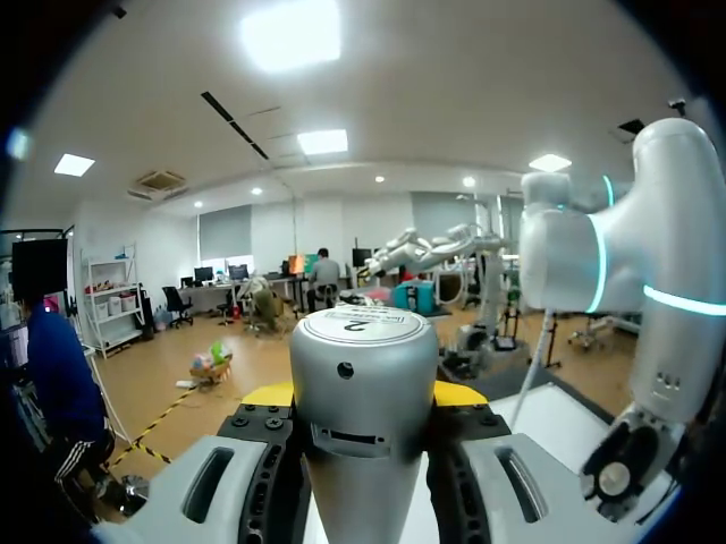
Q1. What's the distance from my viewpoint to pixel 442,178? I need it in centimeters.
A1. I'd say 414.1cm.

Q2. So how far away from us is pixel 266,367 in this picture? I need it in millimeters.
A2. Estimated at 2334mm.

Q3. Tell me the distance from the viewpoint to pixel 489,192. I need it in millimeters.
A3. Close to 4774mm.

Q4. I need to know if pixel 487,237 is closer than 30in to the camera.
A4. No

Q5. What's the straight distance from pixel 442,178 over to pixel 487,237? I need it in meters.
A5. Looks like 2.909m.

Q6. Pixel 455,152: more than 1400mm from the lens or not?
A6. Yes

